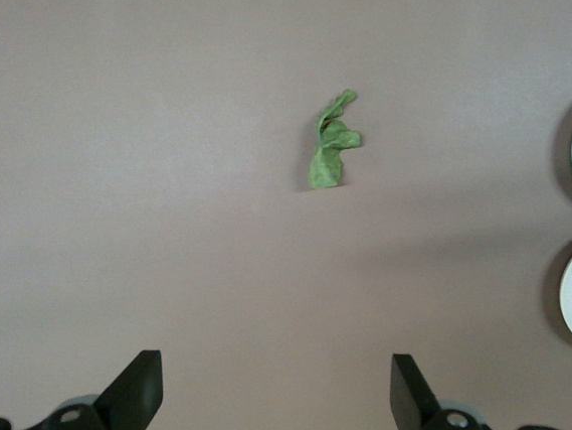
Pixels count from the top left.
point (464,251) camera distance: 57.3 cm
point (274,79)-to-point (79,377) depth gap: 8.5 cm
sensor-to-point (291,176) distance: 58.2 cm
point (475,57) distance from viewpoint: 53.9 cm
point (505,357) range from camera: 58.8 cm
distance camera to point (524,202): 55.8 cm
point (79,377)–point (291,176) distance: 48.5 cm
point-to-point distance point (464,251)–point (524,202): 11.0 cm
